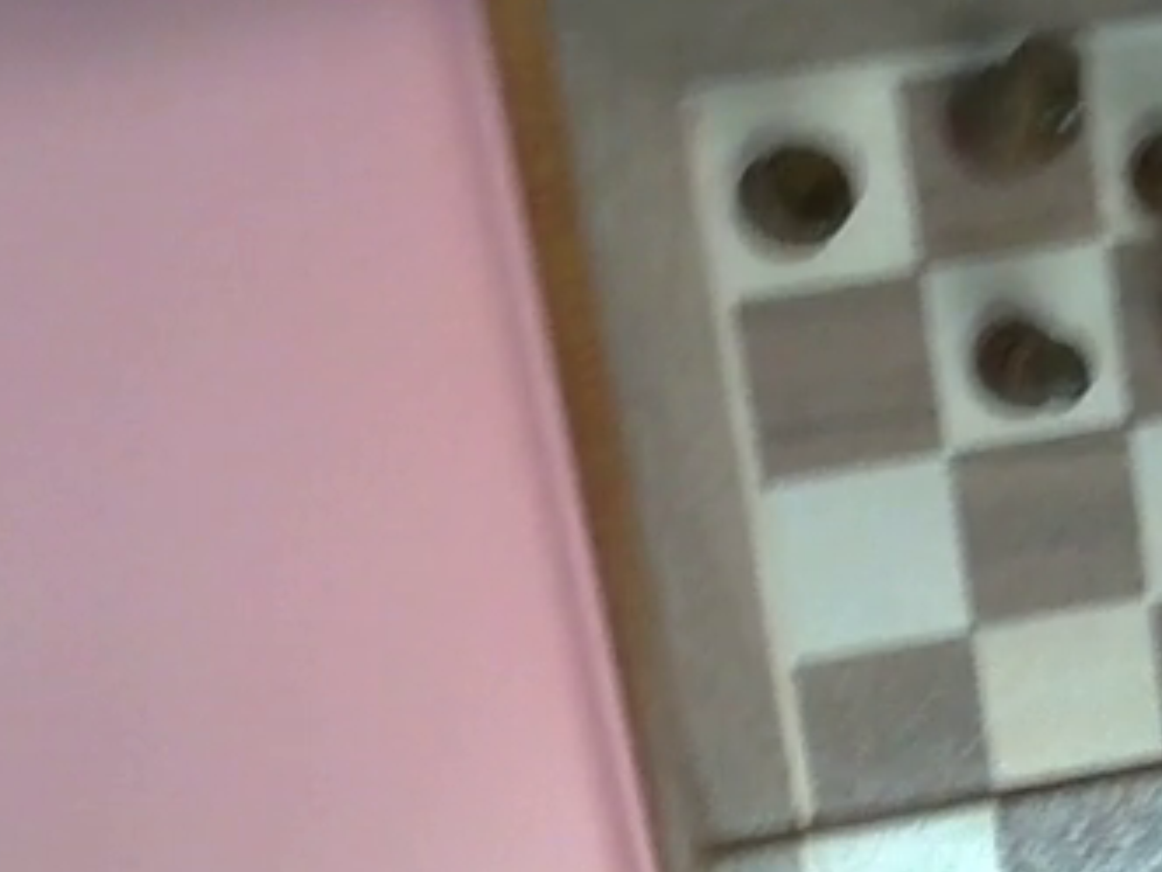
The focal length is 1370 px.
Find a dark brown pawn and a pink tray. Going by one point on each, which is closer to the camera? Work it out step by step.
Dark brown pawn: at (796, 194), depth ≈ 21.1 cm
Pink tray: at (120, 569), depth ≈ 23.7 cm
Depths: 21.1 < 23.7
Answer: dark brown pawn
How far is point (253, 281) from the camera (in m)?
0.232
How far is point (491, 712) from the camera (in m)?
0.246
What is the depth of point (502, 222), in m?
0.230
